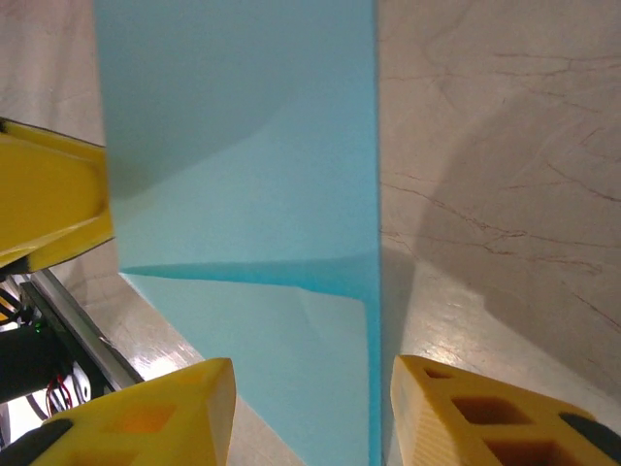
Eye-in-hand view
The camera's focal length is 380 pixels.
- How far past the fingertips, in the pointing direction, is the light blue paper sheet at pixel (240, 106)?
- 3.9 inches
- What move in the plane perpendicular to the gripper's axis makes the tool tip face the light blue paper sheet at pixel (240, 106) head-on?
- left by 1.2 inches, then up by 2.0 inches
